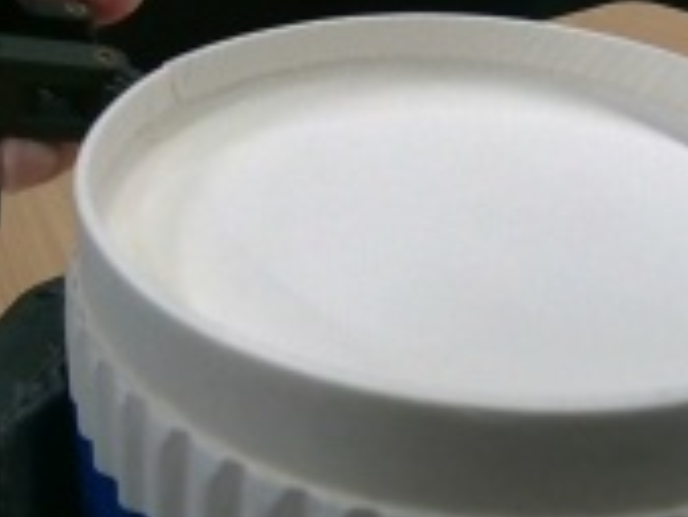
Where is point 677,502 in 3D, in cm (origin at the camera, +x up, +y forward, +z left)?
(-1.4, 4.9, -1.9)

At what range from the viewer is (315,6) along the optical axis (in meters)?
1.334

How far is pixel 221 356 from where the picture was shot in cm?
4.8

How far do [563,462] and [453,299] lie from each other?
0.048 feet

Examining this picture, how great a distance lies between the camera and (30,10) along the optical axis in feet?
0.637

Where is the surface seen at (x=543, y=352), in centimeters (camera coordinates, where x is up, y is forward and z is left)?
(-0.6, 5.4, -1.2)

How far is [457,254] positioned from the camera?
0.202 feet

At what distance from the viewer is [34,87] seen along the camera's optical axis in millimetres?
183

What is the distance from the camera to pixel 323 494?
0.048 meters

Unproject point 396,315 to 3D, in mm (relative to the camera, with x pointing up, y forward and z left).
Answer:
(-4, 57, -3)

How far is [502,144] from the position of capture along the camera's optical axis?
0.072 meters

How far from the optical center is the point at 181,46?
4.127ft

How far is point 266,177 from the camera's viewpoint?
68 mm

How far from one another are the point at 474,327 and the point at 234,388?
0.016m
